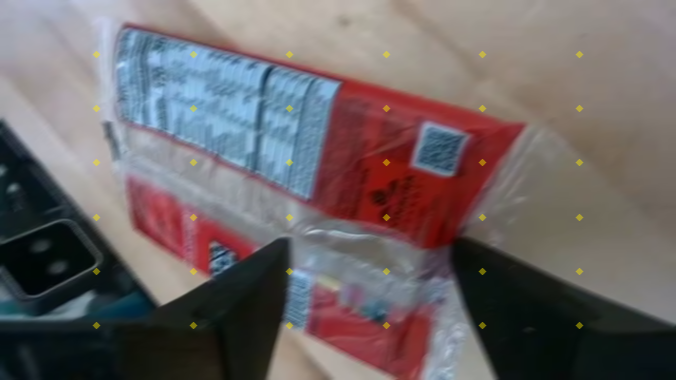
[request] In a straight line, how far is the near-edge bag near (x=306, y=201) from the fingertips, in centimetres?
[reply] 2.6
